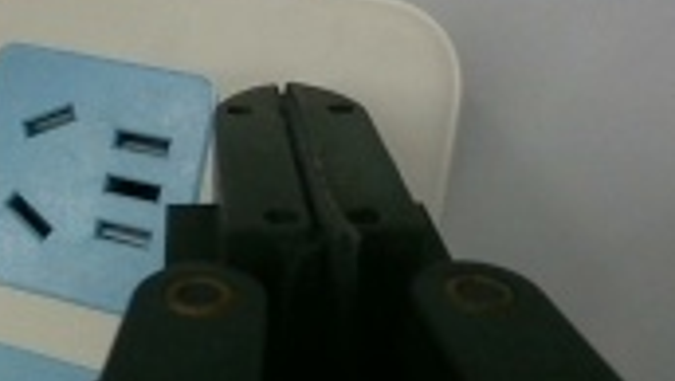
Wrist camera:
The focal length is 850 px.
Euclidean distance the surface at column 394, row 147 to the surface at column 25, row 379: 0.06 meters
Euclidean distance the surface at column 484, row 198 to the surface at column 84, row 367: 0.07 meters
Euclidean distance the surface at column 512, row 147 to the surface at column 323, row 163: 0.06 meters
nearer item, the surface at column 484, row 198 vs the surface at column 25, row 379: the surface at column 25, row 379
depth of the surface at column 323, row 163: 0.09 meters
